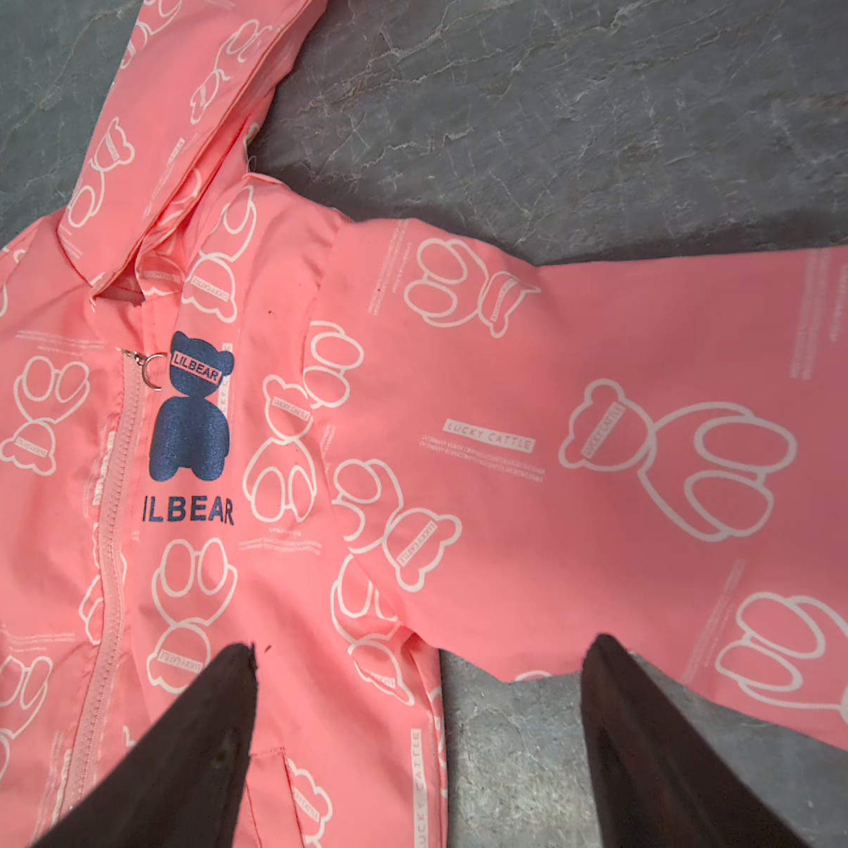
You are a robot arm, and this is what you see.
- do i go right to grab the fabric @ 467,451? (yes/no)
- Yes
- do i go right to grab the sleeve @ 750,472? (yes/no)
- Yes
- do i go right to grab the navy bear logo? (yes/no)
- No
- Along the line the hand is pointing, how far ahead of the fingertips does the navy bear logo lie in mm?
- 151 mm
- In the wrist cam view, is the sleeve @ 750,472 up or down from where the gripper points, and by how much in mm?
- Up by 4 mm
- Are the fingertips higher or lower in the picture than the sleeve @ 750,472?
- Lower
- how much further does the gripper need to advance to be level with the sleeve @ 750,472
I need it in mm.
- 68 mm
